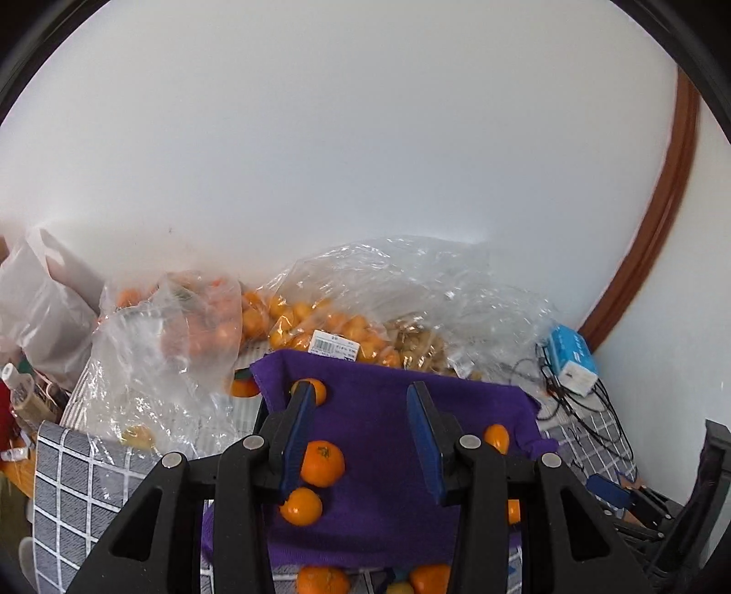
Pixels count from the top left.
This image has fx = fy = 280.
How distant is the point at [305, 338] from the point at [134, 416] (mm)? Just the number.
215
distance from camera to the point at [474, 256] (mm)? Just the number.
390
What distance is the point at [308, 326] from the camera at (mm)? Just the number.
334
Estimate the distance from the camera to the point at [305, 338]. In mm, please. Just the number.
328
